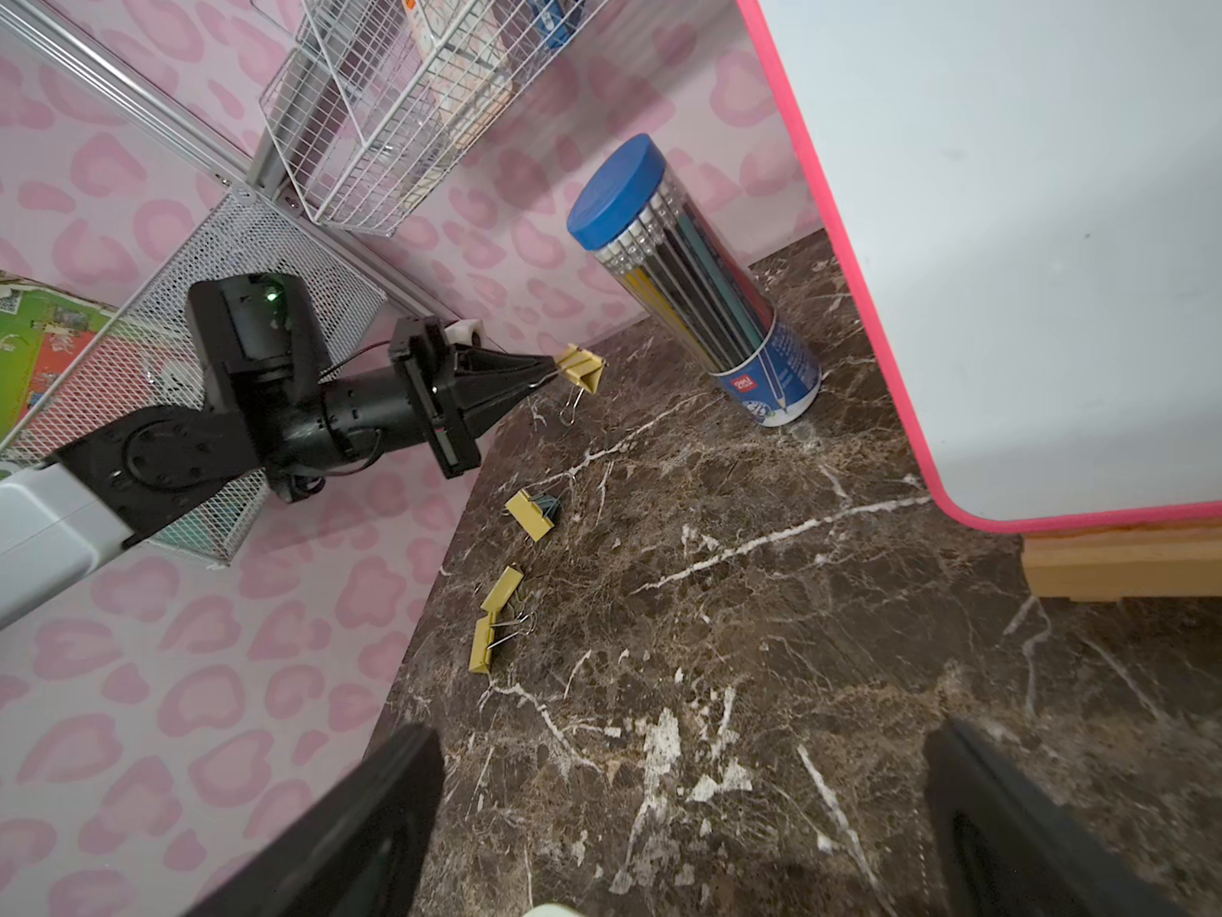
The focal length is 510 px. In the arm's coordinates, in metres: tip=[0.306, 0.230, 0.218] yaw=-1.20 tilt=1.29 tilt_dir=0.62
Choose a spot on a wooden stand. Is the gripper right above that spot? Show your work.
Wooden stand: pixel (1146, 558)
Spot straight below the gripper: (1000, 864)
Offset right in the image: about 0.091 m
Offset up in the image: about 0.070 m
Image right, in the arm's axes = (cos(yaw), sin(yaw)) = (cos(-1.20), sin(-1.20)) = (0.362, -0.932)
Image up, in the arm's axes = (-sin(yaw), cos(yaw)) = (0.932, 0.362)
Move = offset right * image right + offset up * image up = 0.091 * (0.362, -0.932) + 0.070 * (0.932, 0.362) = (0.098, -0.059) m
Goal = tip + move = (0.306, 0.230) + (0.098, -0.059) = (0.404, 0.171) m
Distance to move = sqrt(0.098^2 + (-0.059)^2) = 0.114 m
Lined up (within 0.02 m)? 0.114 >= 0.02, so no
